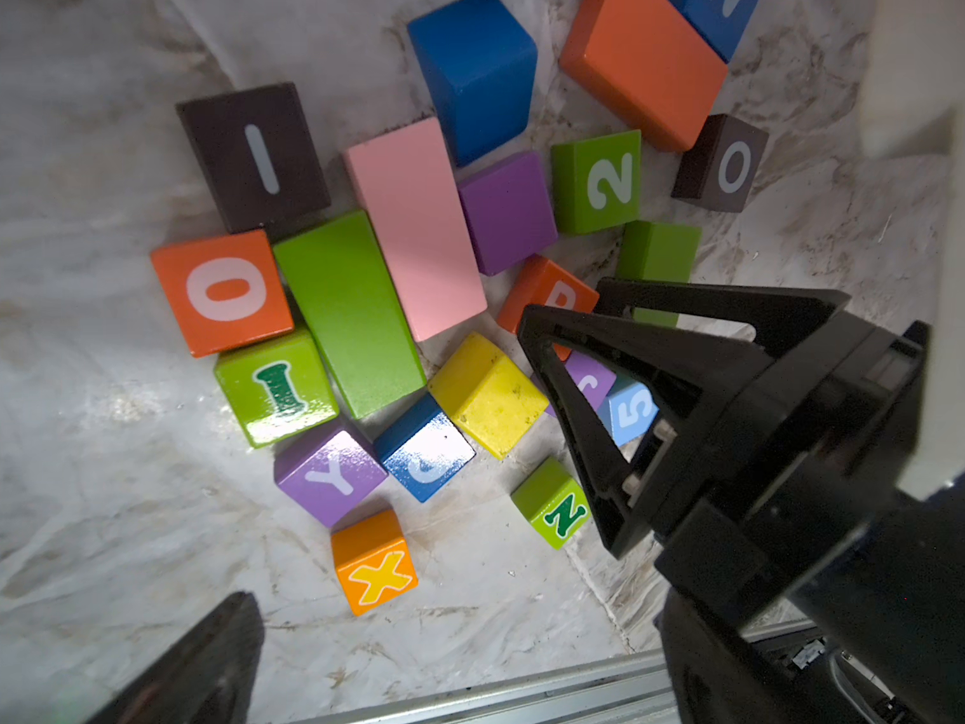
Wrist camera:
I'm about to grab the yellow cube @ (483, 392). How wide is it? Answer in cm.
3.8 cm.
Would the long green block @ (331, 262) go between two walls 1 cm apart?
No.
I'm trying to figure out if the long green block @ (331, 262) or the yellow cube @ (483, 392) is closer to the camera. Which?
The long green block.
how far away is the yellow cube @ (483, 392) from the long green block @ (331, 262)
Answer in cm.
6.3 cm.
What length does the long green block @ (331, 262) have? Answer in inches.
2.3 in.
